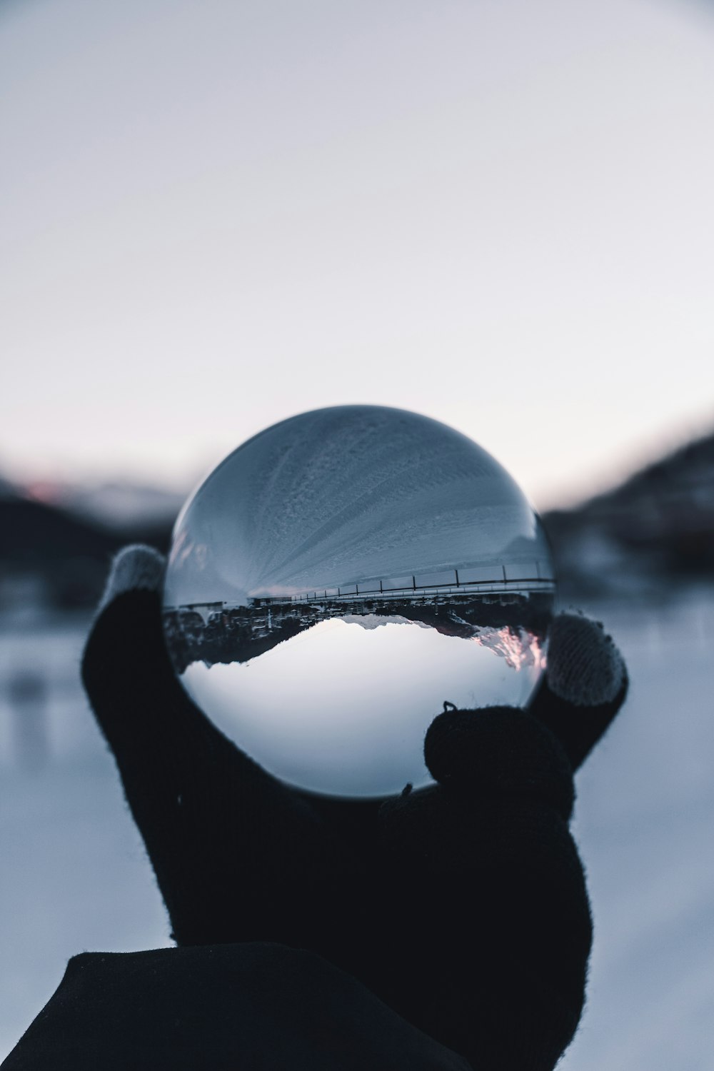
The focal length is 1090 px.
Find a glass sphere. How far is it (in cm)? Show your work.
Location: (353, 595)
Opposite edges: (199, 705), (514, 483)
Size in pixels = sqrt((514 - 199)^2 + (705 - 483)^2) = 385 px
Actual size: about 7.9 cm
Distance = focal length * actual size / size in pixels = 1090 * 7.9 / 385 = 22.4 cm
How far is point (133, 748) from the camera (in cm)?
28.0
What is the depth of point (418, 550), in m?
0.217
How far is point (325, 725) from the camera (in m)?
0.222
